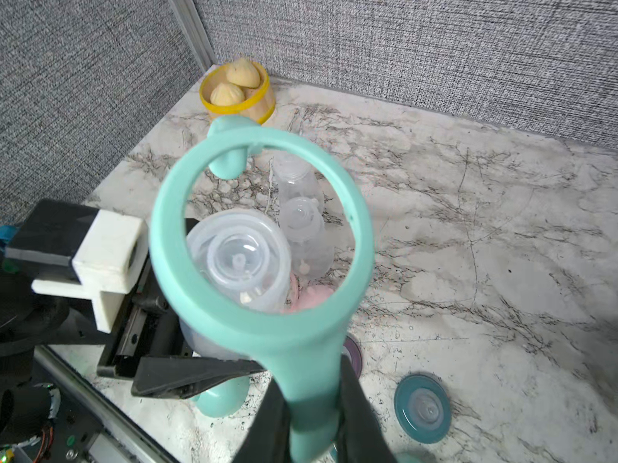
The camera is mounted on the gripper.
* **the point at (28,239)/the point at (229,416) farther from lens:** point at (229,416)
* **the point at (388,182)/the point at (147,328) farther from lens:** point at (388,182)
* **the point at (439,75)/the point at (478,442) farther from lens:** point at (439,75)
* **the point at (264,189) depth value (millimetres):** 530
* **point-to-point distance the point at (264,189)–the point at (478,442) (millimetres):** 483
